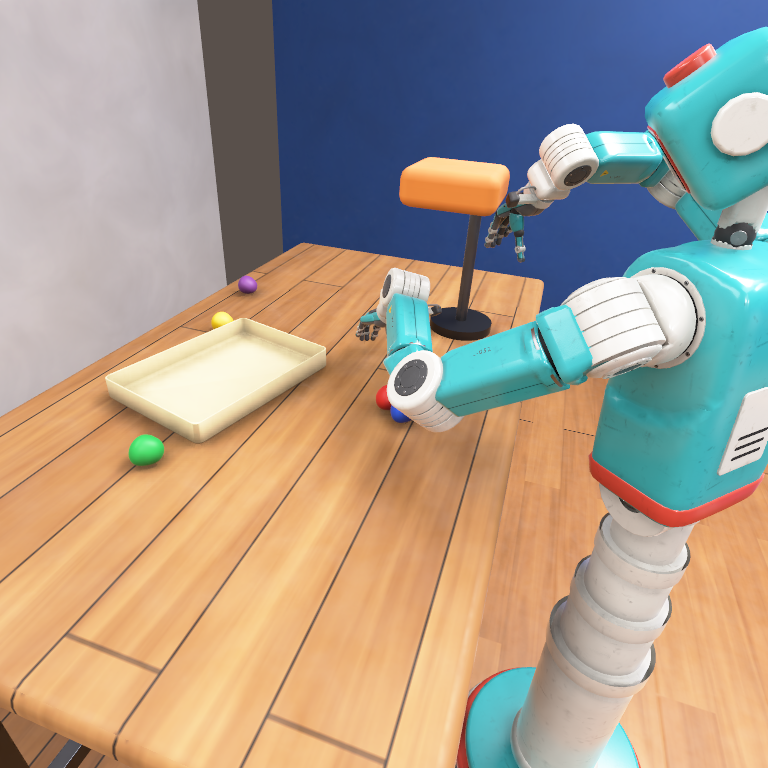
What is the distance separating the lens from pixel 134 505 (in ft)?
1.969

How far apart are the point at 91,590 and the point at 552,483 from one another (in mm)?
1726

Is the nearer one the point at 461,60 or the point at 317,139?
the point at 461,60

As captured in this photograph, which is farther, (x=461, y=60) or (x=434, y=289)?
(x=461, y=60)

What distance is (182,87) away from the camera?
2.672 m

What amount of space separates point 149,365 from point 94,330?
1.923 m

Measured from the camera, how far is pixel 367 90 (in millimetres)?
2549

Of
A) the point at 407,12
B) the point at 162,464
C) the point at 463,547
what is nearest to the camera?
the point at 463,547

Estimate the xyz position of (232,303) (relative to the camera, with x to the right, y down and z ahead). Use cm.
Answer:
(-32.2, -17.1, 110.9)

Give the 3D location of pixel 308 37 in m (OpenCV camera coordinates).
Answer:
(-0.364, -1.672, 2.518)

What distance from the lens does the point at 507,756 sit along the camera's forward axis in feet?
3.318

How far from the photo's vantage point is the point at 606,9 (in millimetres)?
2123

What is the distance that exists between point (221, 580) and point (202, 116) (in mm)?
2990

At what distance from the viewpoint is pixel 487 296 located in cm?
122.8

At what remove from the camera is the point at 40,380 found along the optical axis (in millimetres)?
2235

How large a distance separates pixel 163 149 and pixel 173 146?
8.0 centimetres

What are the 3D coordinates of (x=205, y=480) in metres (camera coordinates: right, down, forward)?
(-0.220, 0.119, 0.642)

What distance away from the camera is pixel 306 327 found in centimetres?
102.9

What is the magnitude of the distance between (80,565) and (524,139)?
251.8 centimetres

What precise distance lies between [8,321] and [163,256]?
3.020ft

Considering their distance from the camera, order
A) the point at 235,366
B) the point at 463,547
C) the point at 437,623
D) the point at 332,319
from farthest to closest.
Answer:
the point at 332,319 → the point at 235,366 → the point at 463,547 → the point at 437,623

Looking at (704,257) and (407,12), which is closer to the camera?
(704,257)

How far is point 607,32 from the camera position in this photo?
7.077 ft
